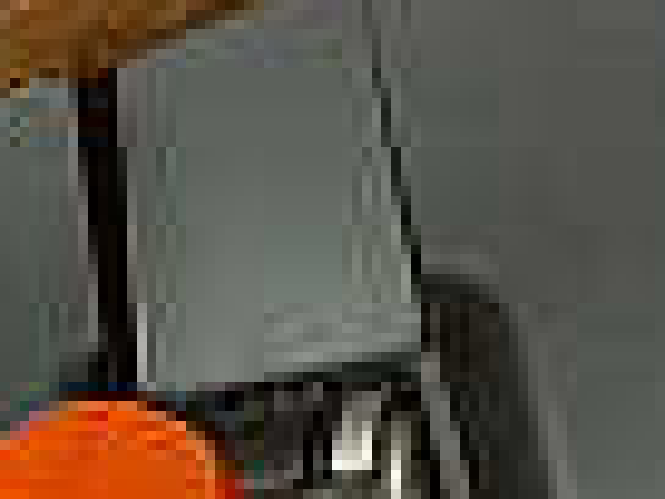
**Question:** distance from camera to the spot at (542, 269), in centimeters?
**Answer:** roughly 42.8 cm

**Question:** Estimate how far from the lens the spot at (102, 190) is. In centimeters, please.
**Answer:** roughly 55.3 cm

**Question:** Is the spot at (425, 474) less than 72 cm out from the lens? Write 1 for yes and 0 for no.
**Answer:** 1

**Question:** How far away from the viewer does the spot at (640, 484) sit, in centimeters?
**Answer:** roughly 40.2 cm

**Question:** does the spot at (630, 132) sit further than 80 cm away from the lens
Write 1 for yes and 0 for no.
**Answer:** 0

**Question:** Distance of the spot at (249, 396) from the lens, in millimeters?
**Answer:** roughly 517 mm

